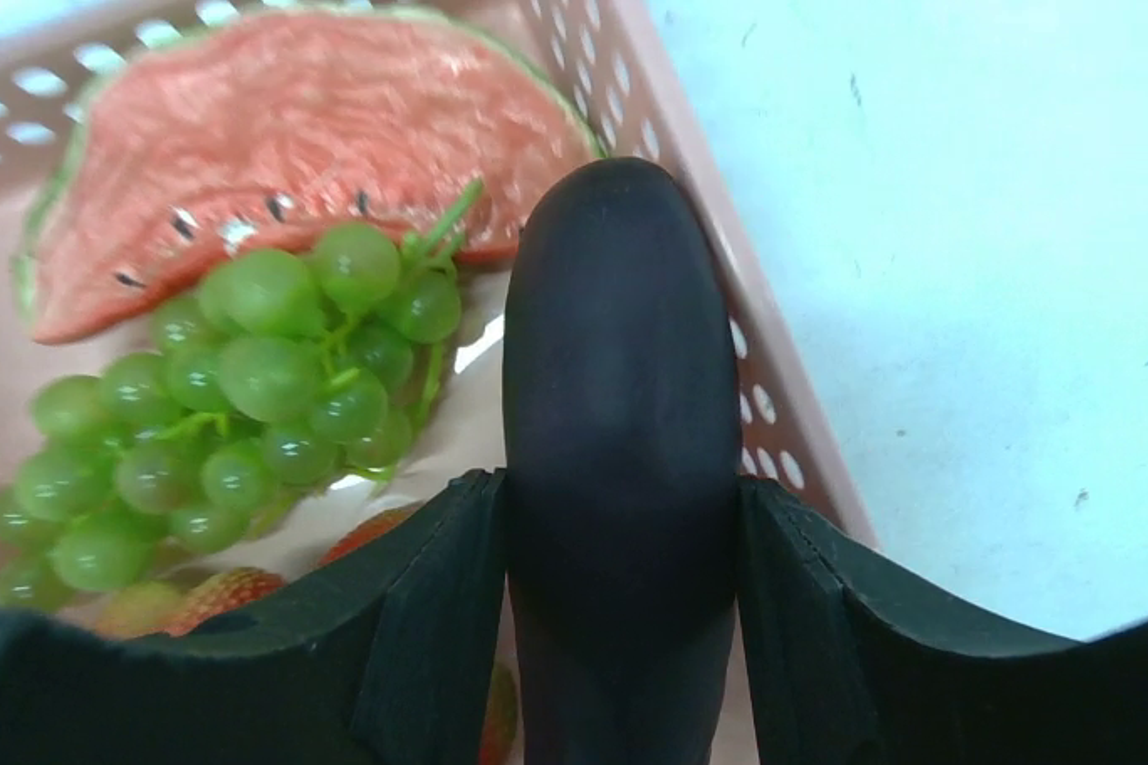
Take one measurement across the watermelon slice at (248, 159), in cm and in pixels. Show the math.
Actual span ≈ 13.2 cm
Edges: (37, 200), (564, 100)
Span in the image = √((564 − 37)² + (200 − 100)²) = 536 px
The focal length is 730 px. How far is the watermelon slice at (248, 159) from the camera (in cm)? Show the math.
Depth = focal length × actual span / span in the image = 730 × 13.2 / 536 = 18.0 cm
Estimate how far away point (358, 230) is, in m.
0.167
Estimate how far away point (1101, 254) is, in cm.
23.8
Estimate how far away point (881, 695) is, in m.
0.063
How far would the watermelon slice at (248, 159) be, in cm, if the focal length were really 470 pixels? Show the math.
Depth = focal length × actual span / span in the image = 470 × 13.2 / 536 = 11.6 cm
